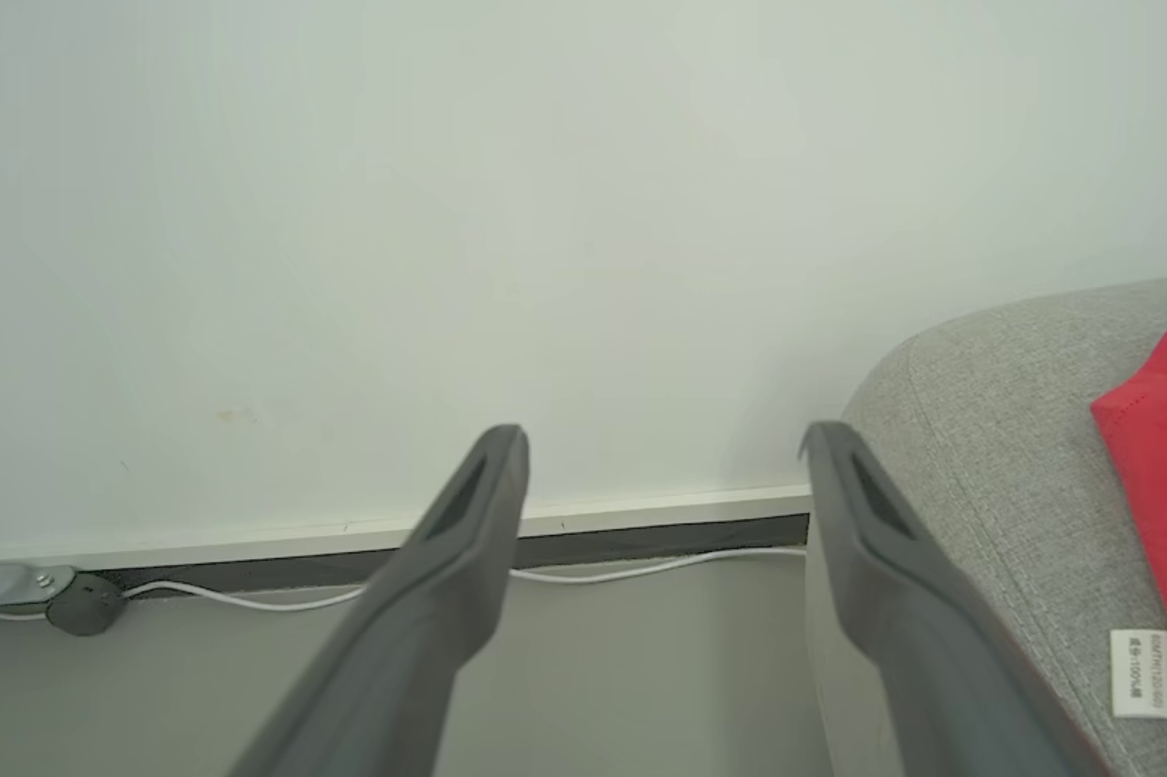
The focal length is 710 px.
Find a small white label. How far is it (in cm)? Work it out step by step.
Pixel: (1157, 672)
Opposite edges: (1159, 630), (1159, 718)
Size in pixels = 718 - 630 = 88 px
Real size: about 2.2 cm
Depth = focal length * real size / size in pixels = 710 * 2.2 / 88 = 17.8 cm
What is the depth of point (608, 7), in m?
0.39
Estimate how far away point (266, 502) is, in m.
0.61
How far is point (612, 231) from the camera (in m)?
0.47
